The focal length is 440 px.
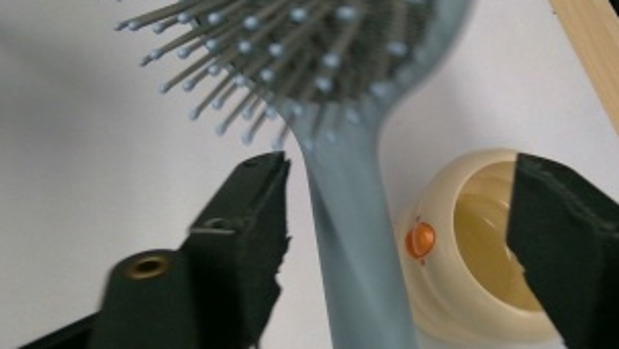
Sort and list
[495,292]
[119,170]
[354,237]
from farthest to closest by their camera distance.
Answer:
[119,170], [495,292], [354,237]

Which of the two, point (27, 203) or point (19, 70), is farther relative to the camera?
point (19, 70)

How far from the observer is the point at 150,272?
0.068 m

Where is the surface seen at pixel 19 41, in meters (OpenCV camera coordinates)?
(-0.213, -0.099, 0.344)

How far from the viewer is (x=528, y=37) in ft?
1.276

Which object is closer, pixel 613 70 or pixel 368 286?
pixel 368 286

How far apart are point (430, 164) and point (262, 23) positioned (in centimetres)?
27.7

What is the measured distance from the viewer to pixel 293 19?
0.077 m

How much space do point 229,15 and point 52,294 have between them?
0.877 feet

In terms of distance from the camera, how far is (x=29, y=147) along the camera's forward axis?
12.46 inches

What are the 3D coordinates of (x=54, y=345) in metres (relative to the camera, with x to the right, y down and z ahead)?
(-0.036, 0.024, 0.068)

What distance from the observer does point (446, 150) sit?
34.0 cm

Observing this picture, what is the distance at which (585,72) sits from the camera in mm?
381

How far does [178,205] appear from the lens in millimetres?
310

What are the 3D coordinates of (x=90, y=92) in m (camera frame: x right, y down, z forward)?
(-0.157, -0.060, 0.334)

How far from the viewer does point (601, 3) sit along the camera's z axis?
0.443 meters

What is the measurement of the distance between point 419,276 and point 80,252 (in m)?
0.210

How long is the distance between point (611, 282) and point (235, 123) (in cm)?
29.1

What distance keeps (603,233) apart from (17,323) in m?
0.312

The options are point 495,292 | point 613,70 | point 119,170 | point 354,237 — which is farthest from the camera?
point 613,70

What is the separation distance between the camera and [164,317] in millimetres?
58

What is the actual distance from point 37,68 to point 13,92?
24 mm

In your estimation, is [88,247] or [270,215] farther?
[88,247]
